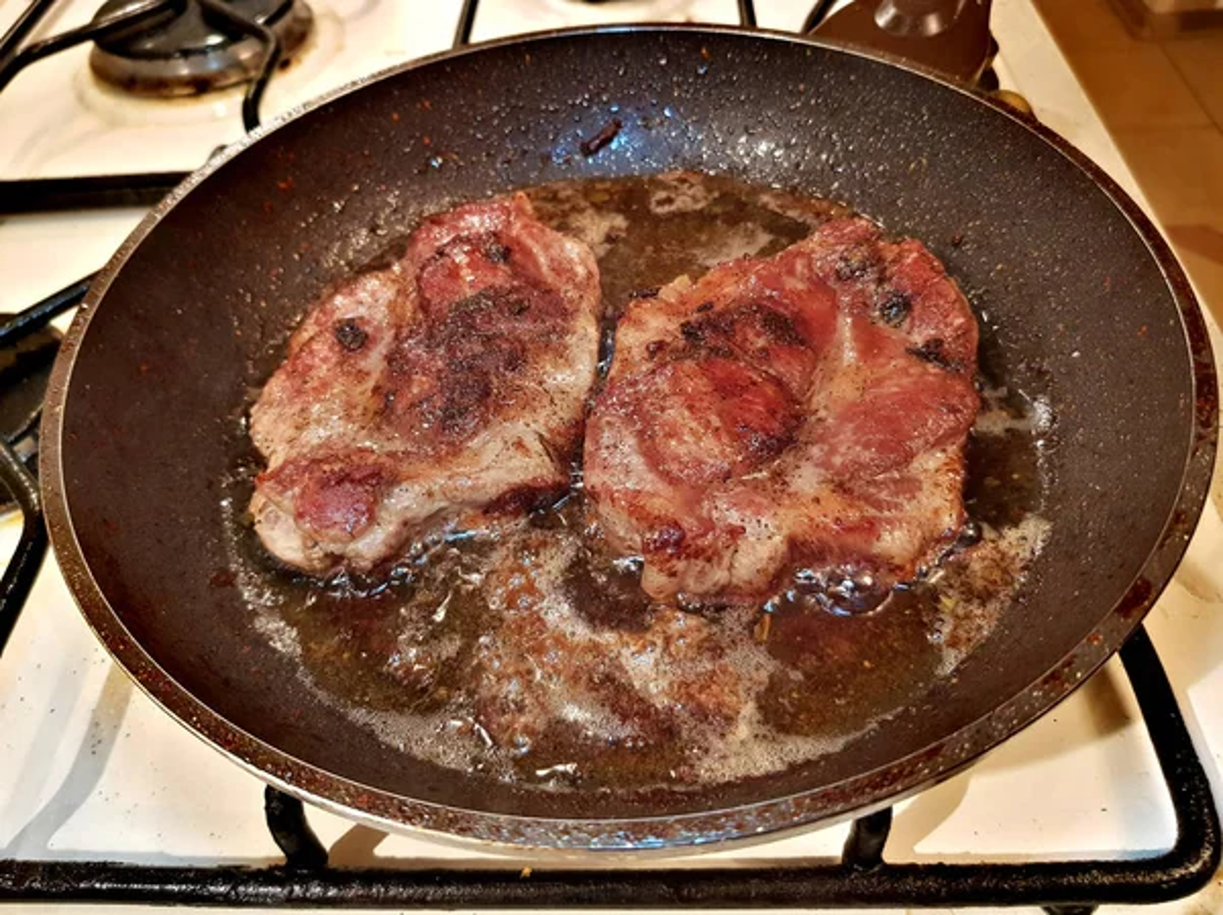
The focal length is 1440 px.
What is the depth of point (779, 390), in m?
0.37
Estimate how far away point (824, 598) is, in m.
0.35
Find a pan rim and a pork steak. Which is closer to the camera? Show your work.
Pan rim: at (645, 824), depth ~ 28.3 cm
Pork steak: at (789, 418), depth ~ 37.0 cm
Compare the depths: 28.3 < 37.0
Closer: pan rim
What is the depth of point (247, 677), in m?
0.34
